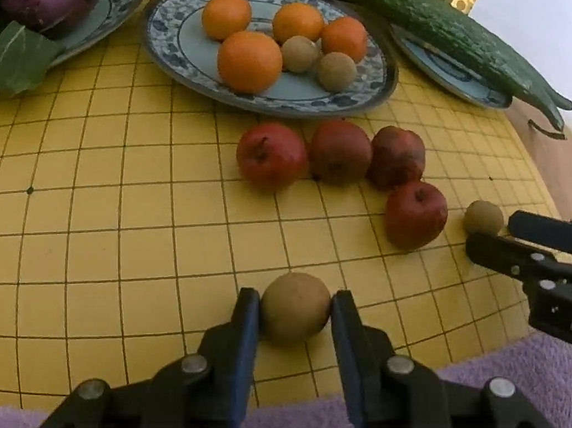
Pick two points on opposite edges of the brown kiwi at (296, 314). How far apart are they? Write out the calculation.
True span ≈ 2.7 cm
Edges: (296, 272), (296, 345)
Span in pixels = 345 − 272 = 73 px
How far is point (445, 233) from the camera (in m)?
0.179
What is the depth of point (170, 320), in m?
0.120
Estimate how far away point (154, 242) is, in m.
0.133
